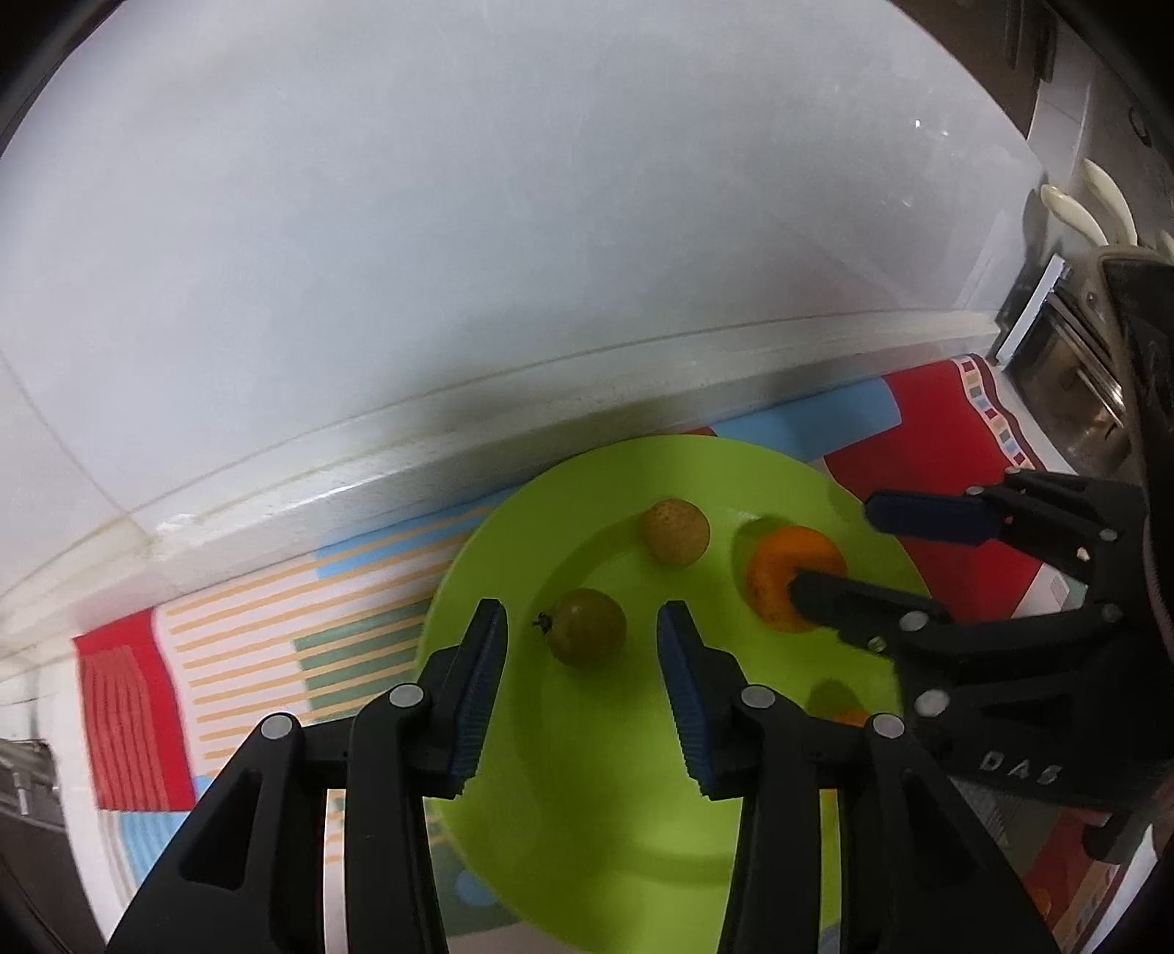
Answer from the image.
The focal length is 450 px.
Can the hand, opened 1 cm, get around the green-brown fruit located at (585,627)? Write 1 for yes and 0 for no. 0
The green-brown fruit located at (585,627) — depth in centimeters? 14.3 cm
